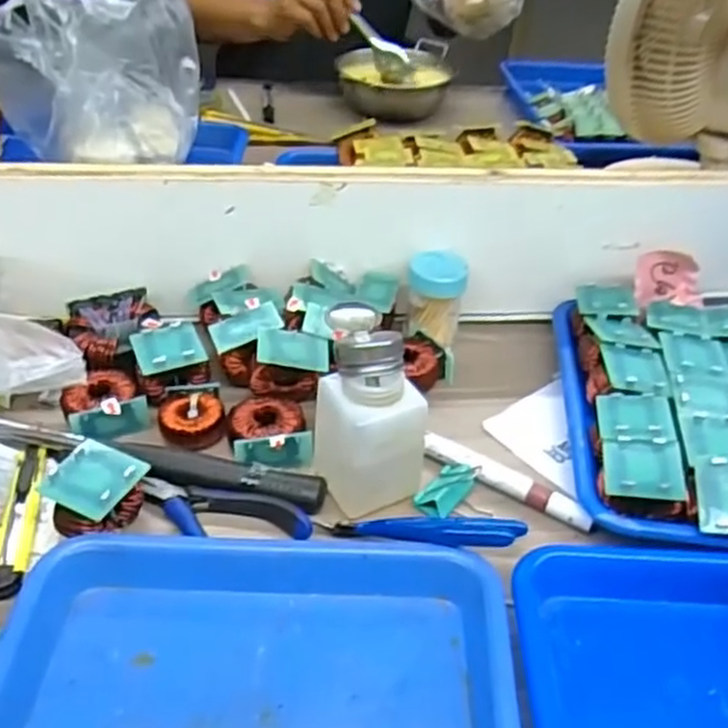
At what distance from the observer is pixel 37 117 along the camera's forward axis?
0.736 m

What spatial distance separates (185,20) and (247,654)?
0.649 metres

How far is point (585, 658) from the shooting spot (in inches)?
15.34

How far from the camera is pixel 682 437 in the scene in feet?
1.541

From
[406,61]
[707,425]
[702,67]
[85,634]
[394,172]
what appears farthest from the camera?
[406,61]

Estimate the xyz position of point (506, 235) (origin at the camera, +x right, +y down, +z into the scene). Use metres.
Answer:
(0.115, -0.104, 0.599)

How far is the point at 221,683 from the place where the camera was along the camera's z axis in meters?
0.369

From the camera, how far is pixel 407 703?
36.4 cm

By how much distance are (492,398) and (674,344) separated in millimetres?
140

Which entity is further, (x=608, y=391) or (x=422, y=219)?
(x=422, y=219)

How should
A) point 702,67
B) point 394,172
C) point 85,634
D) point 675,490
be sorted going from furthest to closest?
point 702,67
point 394,172
point 675,490
point 85,634

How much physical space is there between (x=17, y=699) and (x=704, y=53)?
0.707m

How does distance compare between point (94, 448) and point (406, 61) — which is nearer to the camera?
point (94, 448)

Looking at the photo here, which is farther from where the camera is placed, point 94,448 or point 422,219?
point 422,219

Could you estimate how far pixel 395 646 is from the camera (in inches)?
15.25

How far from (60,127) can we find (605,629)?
2.086 feet

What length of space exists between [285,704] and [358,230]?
0.355 metres

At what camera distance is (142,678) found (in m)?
0.371

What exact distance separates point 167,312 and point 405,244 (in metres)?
0.201

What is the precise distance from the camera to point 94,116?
2.296ft

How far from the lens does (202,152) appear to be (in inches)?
32.07

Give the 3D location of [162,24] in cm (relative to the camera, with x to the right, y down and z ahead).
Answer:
(-20.7, -34.8, 75.6)

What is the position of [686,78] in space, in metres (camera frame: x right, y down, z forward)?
(0.290, -0.257, 0.665)
